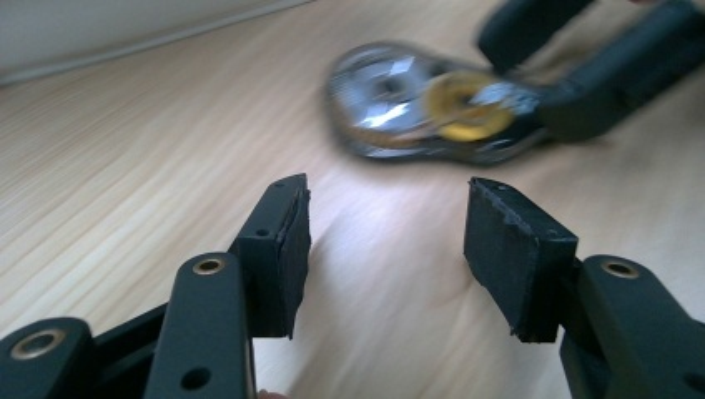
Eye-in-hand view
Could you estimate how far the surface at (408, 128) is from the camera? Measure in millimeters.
121 mm.
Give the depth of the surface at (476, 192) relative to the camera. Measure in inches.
3.5 in.
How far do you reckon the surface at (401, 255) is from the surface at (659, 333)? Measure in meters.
0.071 m.
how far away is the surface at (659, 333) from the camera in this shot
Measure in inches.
1.8 in.
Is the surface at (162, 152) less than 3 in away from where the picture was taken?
No.
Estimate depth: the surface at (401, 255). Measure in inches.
4.4 in.
